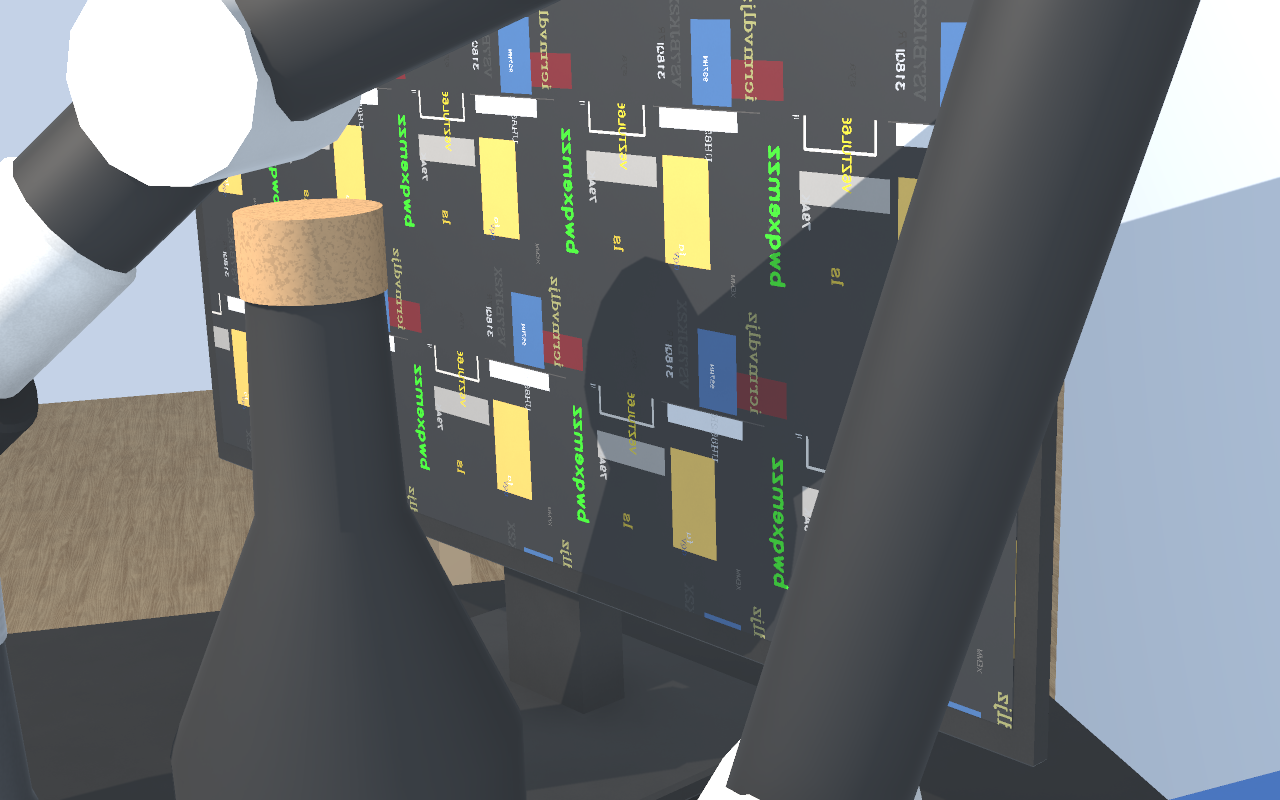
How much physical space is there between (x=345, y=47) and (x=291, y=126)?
0.05 m

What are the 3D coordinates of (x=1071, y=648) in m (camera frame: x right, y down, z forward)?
(0.270, 0.155, 1.104)

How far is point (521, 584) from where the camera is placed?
82.8cm

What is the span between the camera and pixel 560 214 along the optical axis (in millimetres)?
739

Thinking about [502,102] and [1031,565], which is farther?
[502,102]

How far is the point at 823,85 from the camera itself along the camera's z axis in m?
0.62

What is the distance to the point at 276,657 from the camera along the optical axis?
0.36 m

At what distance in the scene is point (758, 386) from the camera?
0.67 meters

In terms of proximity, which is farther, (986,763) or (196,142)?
(986,763)

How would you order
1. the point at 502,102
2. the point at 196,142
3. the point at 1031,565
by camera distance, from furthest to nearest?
the point at 502,102, the point at 1031,565, the point at 196,142

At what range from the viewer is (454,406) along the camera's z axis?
0.82m

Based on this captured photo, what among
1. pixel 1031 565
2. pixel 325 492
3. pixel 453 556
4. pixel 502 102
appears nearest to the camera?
pixel 325 492

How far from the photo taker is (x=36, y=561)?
3.35 metres

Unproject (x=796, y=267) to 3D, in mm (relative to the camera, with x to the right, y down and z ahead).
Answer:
(57, -48, 643)

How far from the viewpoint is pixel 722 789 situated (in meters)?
0.50

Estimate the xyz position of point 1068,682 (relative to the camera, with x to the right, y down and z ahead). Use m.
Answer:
(0.270, 0.178, 1.113)

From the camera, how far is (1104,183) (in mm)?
417

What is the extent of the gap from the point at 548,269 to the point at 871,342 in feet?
1.05

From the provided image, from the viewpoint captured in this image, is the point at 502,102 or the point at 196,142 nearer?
the point at 196,142

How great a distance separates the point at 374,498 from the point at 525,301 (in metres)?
0.41

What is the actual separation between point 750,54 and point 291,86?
0.18 meters

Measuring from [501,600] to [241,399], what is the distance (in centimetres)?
18.2
